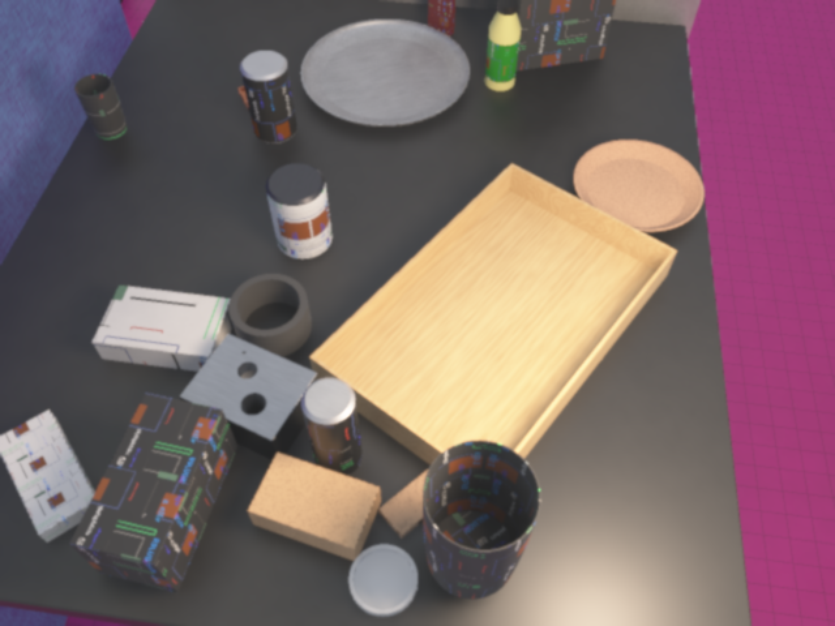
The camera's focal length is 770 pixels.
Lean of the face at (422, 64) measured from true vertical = 90°
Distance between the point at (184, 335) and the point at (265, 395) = 145 millimetres
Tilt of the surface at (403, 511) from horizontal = 0°
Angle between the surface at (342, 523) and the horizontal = 0°
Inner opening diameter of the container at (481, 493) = 101 millimetres
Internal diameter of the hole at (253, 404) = 28 millimetres
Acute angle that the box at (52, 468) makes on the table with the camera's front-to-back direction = 37°
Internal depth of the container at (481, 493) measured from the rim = 155 millimetres
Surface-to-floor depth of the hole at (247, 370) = 19 millimetres
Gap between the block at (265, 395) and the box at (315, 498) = 5 millimetres
